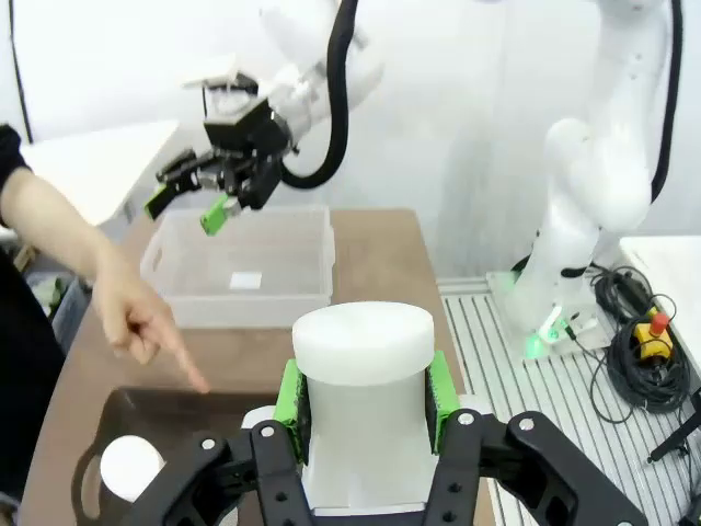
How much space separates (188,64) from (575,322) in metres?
1.283

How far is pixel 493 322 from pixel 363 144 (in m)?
0.830

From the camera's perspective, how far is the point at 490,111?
131.8 cm

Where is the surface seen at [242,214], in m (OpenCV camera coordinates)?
(-0.182, -0.093, 0.654)

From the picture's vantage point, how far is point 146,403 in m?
0.440

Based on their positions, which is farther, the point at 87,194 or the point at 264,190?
the point at 87,194

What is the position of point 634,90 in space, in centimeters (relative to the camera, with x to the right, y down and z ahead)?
(41.6, -26.0, 43.1)

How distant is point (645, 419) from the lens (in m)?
0.615

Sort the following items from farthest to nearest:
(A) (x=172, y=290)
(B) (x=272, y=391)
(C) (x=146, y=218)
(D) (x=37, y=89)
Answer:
(D) (x=37, y=89) > (C) (x=146, y=218) > (A) (x=172, y=290) > (B) (x=272, y=391)

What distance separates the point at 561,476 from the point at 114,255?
0.441 metres

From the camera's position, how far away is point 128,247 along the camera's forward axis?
0.680 metres

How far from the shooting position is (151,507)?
7.4 cm

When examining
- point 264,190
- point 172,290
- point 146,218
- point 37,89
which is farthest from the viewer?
point 37,89

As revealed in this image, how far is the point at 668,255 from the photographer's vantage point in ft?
3.081

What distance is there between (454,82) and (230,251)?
3.296 feet

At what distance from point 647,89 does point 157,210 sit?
2.250 feet

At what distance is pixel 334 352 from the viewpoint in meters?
0.120

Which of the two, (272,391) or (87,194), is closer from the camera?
(272,391)

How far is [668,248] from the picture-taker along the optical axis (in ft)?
3.182

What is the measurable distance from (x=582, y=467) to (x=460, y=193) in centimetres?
156.6

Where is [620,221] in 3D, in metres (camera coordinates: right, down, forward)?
(0.434, -0.075, 0.532)

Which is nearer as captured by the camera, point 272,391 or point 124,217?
point 272,391

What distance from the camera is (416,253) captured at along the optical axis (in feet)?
2.340
